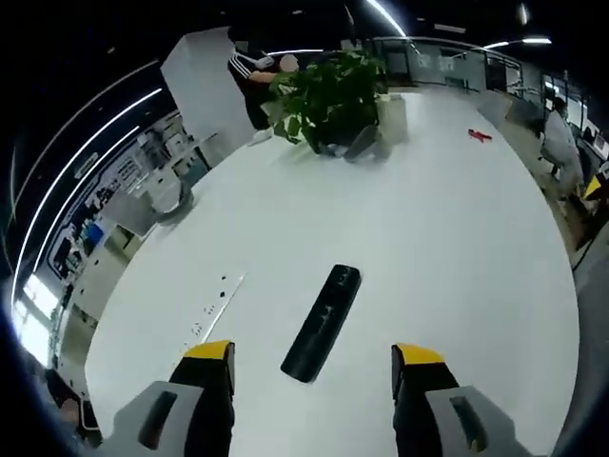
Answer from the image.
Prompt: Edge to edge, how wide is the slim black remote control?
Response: The slim black remote control has a width of 4.0cm.

